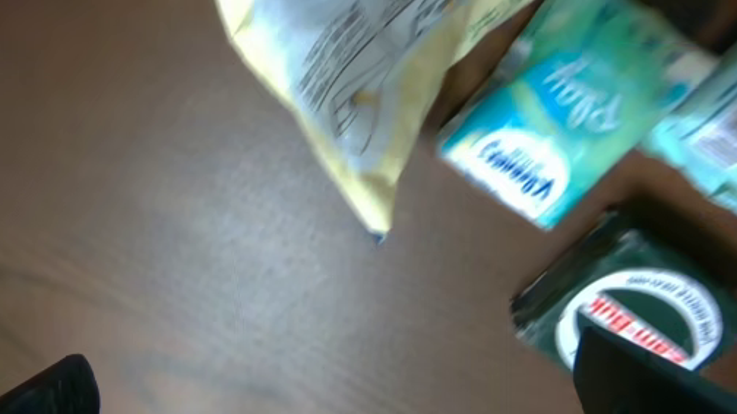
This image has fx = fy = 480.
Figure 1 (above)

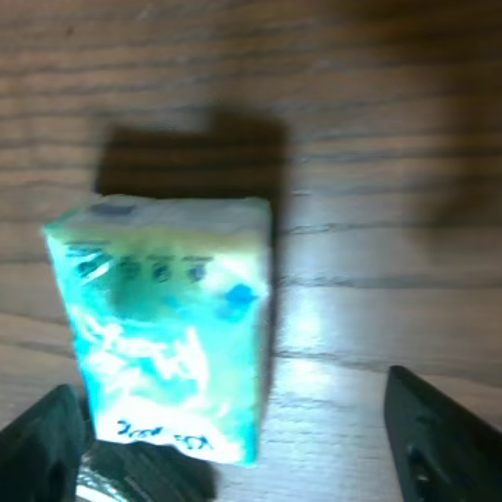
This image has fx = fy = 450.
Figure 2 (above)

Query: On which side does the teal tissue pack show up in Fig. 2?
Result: left
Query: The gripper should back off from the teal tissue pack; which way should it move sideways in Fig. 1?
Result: left
